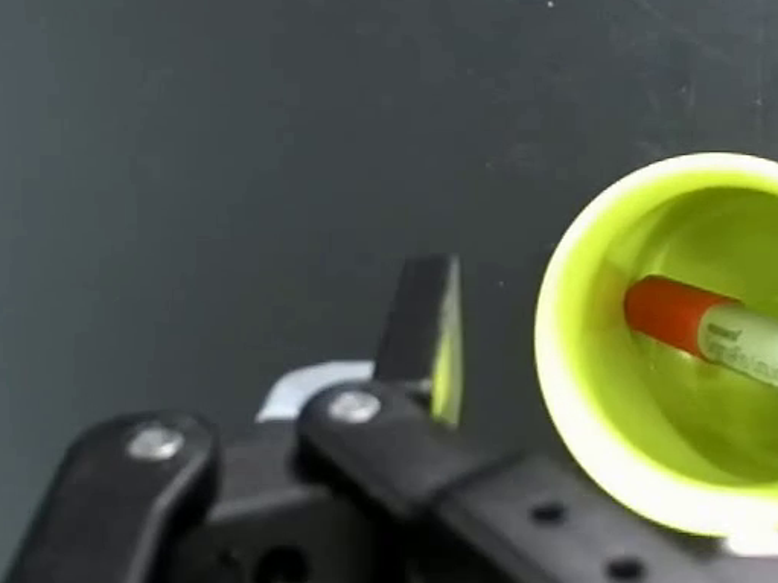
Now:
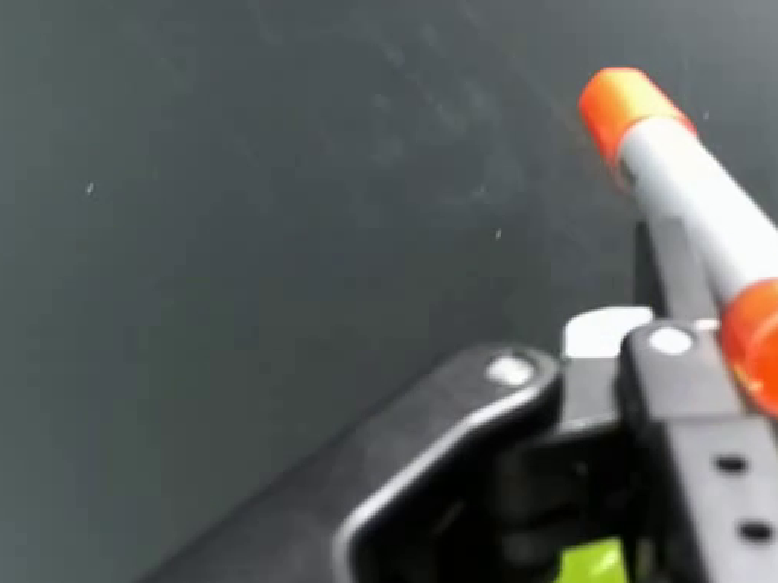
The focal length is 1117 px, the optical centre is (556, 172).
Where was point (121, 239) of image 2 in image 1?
[135, 30]
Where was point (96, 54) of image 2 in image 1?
out of view
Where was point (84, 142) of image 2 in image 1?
out of view
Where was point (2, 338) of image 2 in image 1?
[16, 141]
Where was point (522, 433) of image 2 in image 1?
on the gripper
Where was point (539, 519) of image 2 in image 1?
on the gripper
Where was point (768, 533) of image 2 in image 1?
on the gripper
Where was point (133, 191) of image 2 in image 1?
out of view
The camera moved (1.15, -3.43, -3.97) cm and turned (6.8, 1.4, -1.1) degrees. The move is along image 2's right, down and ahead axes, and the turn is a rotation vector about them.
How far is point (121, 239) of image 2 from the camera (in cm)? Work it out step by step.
Same point in image 1: (135, 30)
Lens distortion: small
Corrected for the turn = (135, 30) rotated by (-6.8, -1.4, 1.1) degrees = (109, 154)
Disparity in y = 154 - 239 = -85 px
Pixels from centre = 154 - 172 = -18 px
Depth = (focal length * move down - pixels from centre * move ahead) / disparity = (1117 * (-3.43) - (-18) * (-3.97)) / (-85) = (-3831.31 - 71.46) / (-85) = -3902.77 / (-85) = 45.9 cm
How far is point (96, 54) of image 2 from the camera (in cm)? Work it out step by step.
Same point in image 1: out of view, so can't triangulate
Depth ≈ 48.2 cm
